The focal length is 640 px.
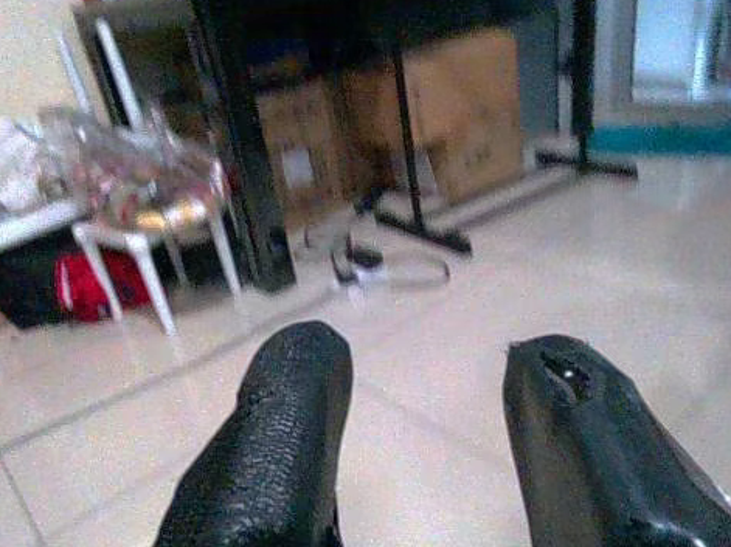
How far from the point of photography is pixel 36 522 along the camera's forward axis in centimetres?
92.9

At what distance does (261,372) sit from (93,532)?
0.97 metres

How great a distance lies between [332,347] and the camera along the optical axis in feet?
0.30

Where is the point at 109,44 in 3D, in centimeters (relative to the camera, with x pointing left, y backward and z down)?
(56.7, -144.5, -50.8)

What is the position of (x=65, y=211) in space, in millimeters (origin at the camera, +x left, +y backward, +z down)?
(669, -1440, -138)

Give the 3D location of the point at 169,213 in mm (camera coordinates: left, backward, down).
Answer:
(386, -1272, -118)

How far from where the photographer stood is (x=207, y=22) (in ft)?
4.02

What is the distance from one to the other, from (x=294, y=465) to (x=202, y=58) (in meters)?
1.33

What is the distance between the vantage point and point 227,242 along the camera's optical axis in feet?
4.70

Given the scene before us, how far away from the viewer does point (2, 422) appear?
3.823ft

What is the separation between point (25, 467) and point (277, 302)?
22.95 inches

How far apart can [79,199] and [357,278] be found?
591 mm

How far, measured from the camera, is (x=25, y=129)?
1.46 metres

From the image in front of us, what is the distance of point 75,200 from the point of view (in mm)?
1396

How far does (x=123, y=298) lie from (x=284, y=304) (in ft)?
1.26

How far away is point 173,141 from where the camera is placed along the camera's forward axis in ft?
4.14

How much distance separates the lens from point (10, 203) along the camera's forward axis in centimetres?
143.6
